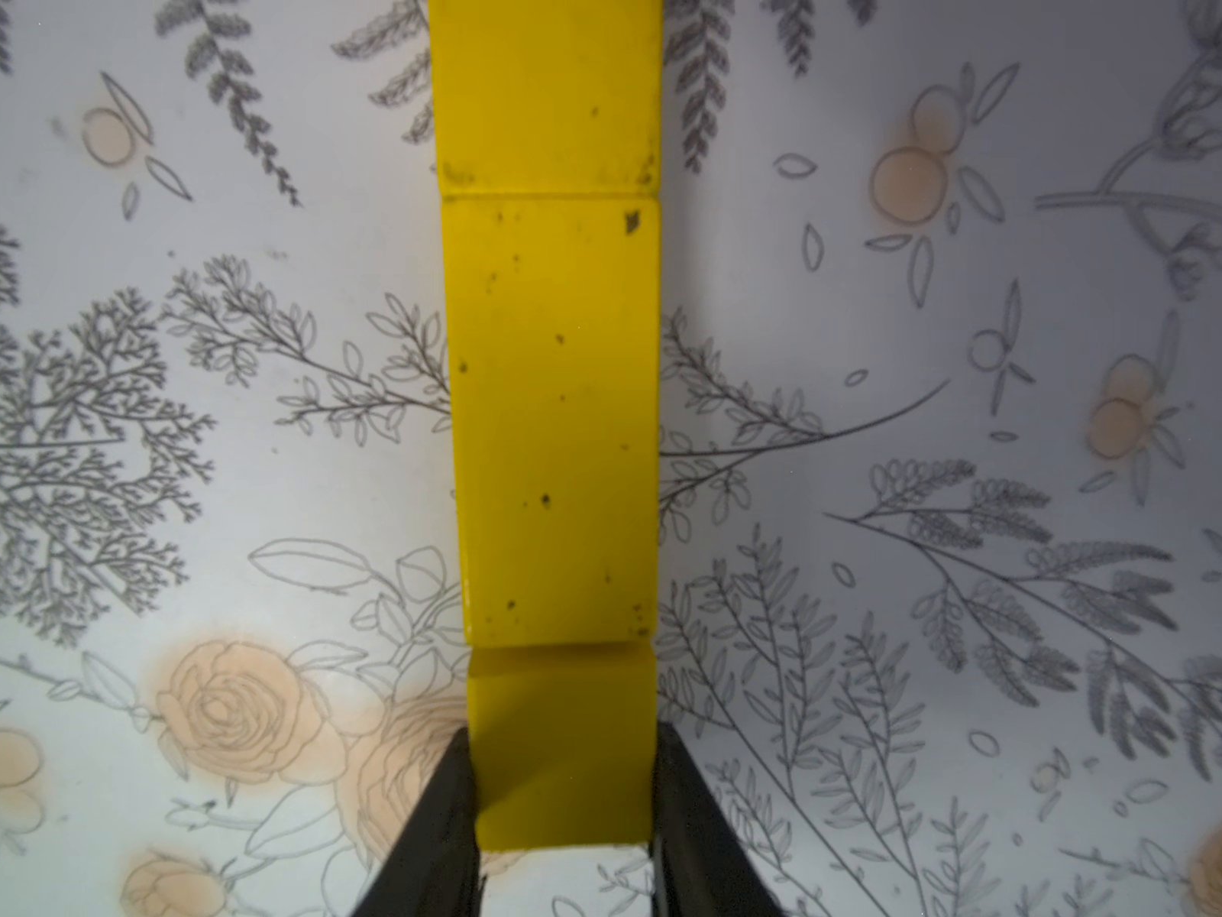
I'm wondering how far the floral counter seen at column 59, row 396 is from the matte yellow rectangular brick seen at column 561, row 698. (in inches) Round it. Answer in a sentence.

The vector from the matte yellow rectangular brick seen at column 561, row 698 to the floral counter seen at column 59, row 396 has a length of 4in.

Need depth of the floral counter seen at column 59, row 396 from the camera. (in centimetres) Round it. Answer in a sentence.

Measured from the camera, the floral counter seen at column 59, row 396 is 9cm away.

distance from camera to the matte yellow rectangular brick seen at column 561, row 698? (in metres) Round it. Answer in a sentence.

From the viewpoint of this photo, the matte yellow rectangular brick seen at column 561, row 698 is 0.08m away.

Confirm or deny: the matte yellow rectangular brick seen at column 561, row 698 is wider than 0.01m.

yes

